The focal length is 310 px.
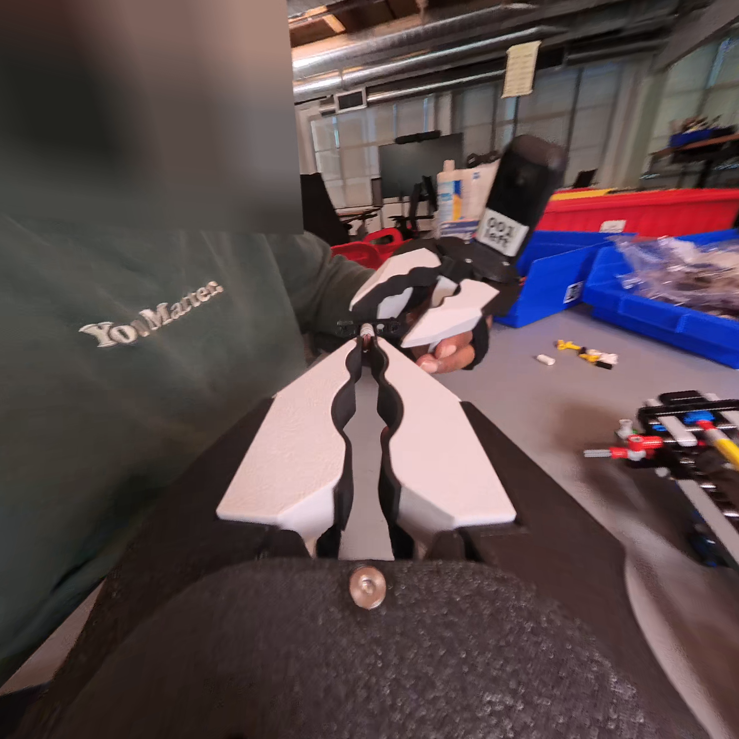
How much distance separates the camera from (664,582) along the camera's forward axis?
0.17m

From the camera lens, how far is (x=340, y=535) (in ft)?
0.68

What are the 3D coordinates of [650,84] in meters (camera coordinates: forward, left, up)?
(4.856, -4.397, 4.464)

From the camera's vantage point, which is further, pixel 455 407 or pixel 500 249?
pixel 500 249

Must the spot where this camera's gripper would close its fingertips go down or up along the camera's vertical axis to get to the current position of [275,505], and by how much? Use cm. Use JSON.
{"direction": "down", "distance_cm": 4.3}

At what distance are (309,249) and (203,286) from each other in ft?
0.64

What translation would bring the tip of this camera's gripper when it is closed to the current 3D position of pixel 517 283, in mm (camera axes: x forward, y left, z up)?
(98, -119, 55)

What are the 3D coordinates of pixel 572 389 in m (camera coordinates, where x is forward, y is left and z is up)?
(0.326, -0.214, -0.021)

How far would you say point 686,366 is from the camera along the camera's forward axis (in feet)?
1.13

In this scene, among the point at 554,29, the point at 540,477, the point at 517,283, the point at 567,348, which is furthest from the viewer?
the point at 554,29

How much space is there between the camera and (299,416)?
0.09m

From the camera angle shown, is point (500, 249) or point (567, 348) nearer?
point (500, 249)

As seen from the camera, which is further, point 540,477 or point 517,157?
point 517,157

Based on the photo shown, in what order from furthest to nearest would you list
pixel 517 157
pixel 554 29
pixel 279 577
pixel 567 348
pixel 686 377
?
pixel 554 29 > pixel 567 348 > pixel 686 377 > pixel 517 157 > pixel 279 577

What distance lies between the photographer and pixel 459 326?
0.650 ft

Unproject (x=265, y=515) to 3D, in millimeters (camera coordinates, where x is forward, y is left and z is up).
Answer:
(64, 21, -30)

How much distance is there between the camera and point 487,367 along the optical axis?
1.256ft

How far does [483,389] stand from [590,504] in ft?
0.49

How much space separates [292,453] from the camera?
3.05 inches

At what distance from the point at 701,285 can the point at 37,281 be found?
2.103ft

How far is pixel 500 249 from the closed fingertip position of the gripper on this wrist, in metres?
0.19

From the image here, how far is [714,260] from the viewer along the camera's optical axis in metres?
0.42

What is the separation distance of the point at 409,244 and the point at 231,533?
242 mm

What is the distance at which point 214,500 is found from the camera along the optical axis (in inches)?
2.61

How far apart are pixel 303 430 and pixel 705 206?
94.7 cm

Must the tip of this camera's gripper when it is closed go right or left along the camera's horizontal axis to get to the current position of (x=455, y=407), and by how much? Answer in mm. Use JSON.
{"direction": "right", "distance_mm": 26}

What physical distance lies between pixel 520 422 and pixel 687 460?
0.12 meters
